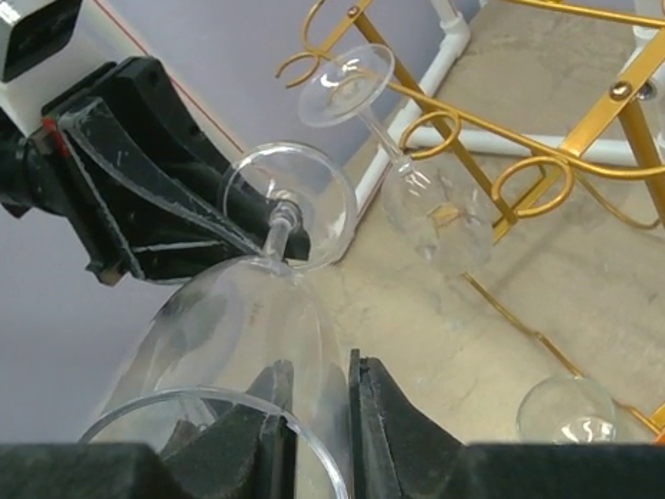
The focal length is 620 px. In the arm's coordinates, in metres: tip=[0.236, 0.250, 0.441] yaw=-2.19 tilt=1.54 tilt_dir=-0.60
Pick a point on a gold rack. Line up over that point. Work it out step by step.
Gold rack: pixel (618, 108)
Where the gripper would land: below the picture
Offset right in the picture: about 0.086 m
Offset up in the picture: about 0.139 m
Picture right, in the arm's axes = (cos(yaw), sin(yaw)) = (cos(-2.19), sin(-2.19)) = (-0.580, -0.814)
Picture up, in the arm's axes = (-sin(yaw), cos(yaw)) = (0.814, -0.580)
Move = offset right * picture right + offset up * picture up = 0.086 * (-0.580, -0.814) + 0.139 * (0.814, -0.580) = (0.063, -0.151) m
New position = tip + move = (0.236, 0.250) + (0.063, -0.151) = (0.299, 0.099) m
Length of the move = sqrt(0.063^2 + (-0.151)^2) = 0.164 m
Lined up already (within 0.02 m)? 0.164 >= 0.02, so no
